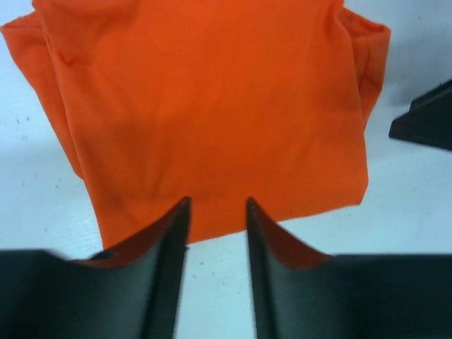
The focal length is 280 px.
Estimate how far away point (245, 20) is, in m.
0.199
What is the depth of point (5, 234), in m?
0.229
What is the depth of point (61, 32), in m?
0.177
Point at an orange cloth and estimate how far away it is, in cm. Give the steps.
Location: (219, 102)
Edges: (51, 123), (365, 123)
Size in pixels = 365 - 51 = 314 px
True size ≈ 24.8 cm
Distance = focal length · true size / size in pixels = 280 · 24.8 / 314 = 22.1 cm
